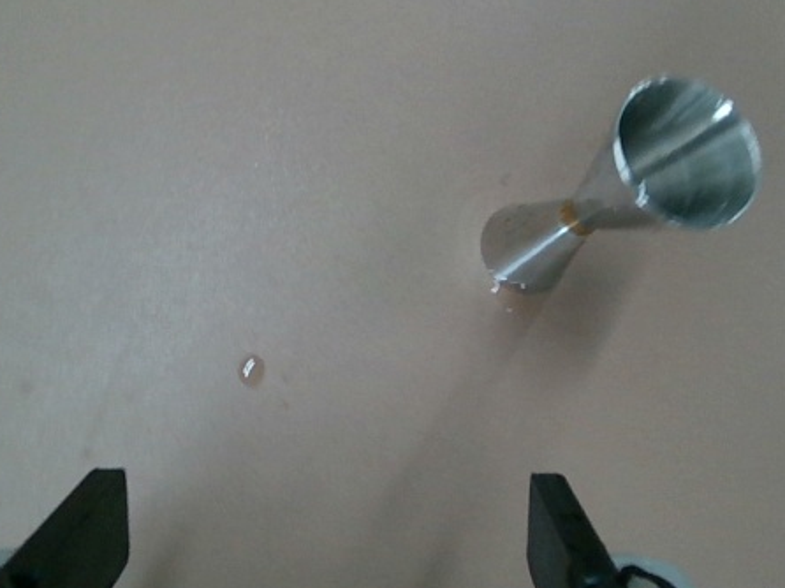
- Wrist image vertical direction from the gripper's centerline for the jigger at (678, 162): up
- the jigger sideways correction: 0.109 m right
- camera-to-jigger distance: 0.221 m
